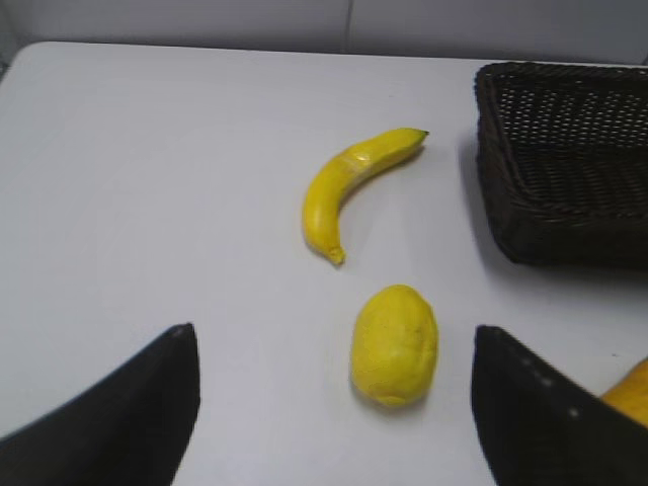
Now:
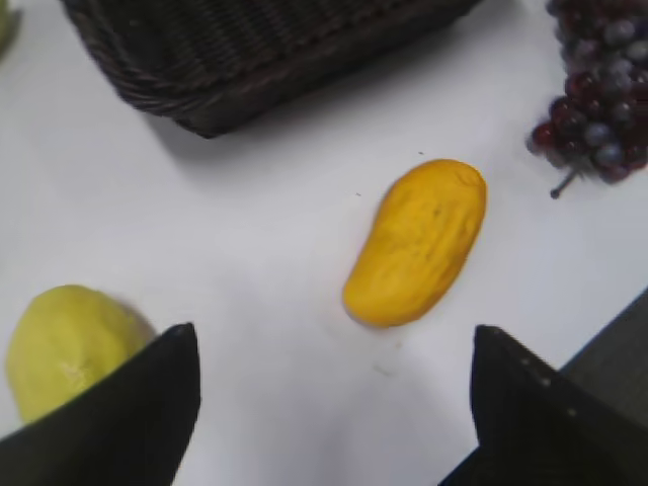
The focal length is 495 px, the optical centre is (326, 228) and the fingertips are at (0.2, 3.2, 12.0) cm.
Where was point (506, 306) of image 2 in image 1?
out of view
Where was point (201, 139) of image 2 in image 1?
[509, 262]
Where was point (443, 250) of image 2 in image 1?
out of view
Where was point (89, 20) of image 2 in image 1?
[503, 154]
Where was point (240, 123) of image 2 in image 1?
[543, 260]
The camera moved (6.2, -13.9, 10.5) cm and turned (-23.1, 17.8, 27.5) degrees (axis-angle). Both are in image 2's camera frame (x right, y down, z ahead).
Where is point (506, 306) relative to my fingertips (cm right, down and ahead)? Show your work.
In image 1: out of view, so can't triangulate
Depth by eye ≈ 33.3 cm
Right of the camera = (x − centre x) × depth ÷ focal length = (506 − 326) × 33.3 ÷ 495 = 12.1 cm
Down from the camera = (y − centre y) × depth ÷ focal length = (306 − 228) × 33.3 ÷ 495 = 5.2 cm
Offset = (right, down, depth) − fingertips = (12.1, 5.2, 33.3) − (0.2, 3.2, 12.0) = (11.9, 2.0, 21.3) cm
Between the fingers? no
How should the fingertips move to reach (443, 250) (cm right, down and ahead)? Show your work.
In image 1: out of view, so can't triangulate
Depth by eye ≈ 29.5 cm
Right of the camera = (x − centre x) × depth ÷ focal length = (443 − 326) × 29.5 ÷ 495 = 7.0 cm
Down from the camera = (y − centre y) × depth ÷ focal length = (250 − 228) × 29.5 ÷ 495 = 1.3 cm
Offset = (right, down, depth) − fingertips = (7.0, 1.3, 29.5) − (0.2, 3.2, 12.0) = (6.8, -1.9, 17.5) cm
Between the fingers? no
